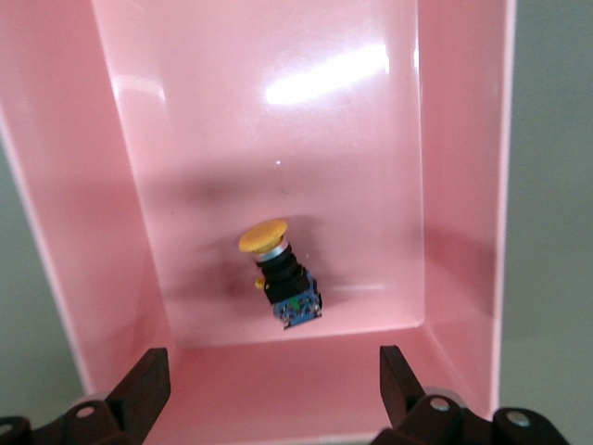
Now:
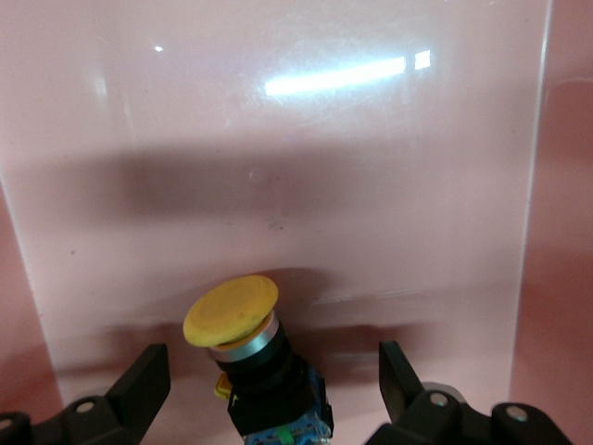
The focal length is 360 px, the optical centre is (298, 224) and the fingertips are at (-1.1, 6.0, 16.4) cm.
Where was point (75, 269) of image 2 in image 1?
[173, 222]
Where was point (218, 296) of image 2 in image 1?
[255, 230]
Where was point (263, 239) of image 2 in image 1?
[278, 200]
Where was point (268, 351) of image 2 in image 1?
[283, 255]
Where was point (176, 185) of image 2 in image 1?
[230, 174]
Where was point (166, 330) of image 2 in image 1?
[224, 256]
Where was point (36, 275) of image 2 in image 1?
[151, 228]
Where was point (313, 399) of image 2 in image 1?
[309, 284]
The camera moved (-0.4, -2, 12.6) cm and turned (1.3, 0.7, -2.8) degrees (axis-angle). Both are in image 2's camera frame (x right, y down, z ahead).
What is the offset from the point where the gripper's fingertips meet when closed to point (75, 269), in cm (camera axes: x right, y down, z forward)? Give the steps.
Same point in image 1: (173, 222)
Lens distortion: small
With the camera's turn undone = (173, 222) rotated by (-1.3, -0.7, 2.8) degrees = (168, 224)
Disparity in x = 168 - 75 = 93 px
Pixels from centre = 168 - 298 = -130 px
Depth = (focal length × move right - pixels from centre × move ahead) / disparity = (360 × (-0.4) - (-130) × 12.6) / 93 = (-144 - (-1638)) / 93 = 1494 / 93 = 16.1 cm
Right of the camera ≈ -10.1 cm
Down from the camera ≈ 2.1 cm
From the fingertips = (right, down, depth) - fingertips = (-10.1, 2.1, 16.1) - (-1.1, 6.0, 16.4) = (-9.0, -3.9, -0.3) cm
If I closed now, would that point be between the fingertips? no
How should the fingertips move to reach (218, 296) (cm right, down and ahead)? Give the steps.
Same point in image 1: (255, 230)
Lens distortion: small
With the camera's turn undone = (255, 230) rotated by (-1.3, -0.7, 2.8) degrees = (250, 236)
Disparity in y = 236 - 296 = -60 px
Pixels from centre = 236 - 224 = 12 px
Depth = (focal length × move down - pixels from centre × move ahead) / disparity = (360 × (-2) - 12 × 12.6) / (-60) = (-720 - 151.2) / (-60) = -871.2 / (-60) = 14.5 cm
Right of the camera = (x - centre x) × depth / focal length = (218 - 298) × 14.5 / 360 = -3.2 cm
Down from the camera = (y - centre y) × depth / focal length = (296 - 224) × 14.5 / 360 = 2.9 cm
From the fingertips = (right, down, depth) - fingertips = (-3.2, 2.9, 14.5) - (-1.1, 6.0, 16.4) = (-2.1, -3.1, -1.9) cm
If I closed now, would that point be between the fingertips? no
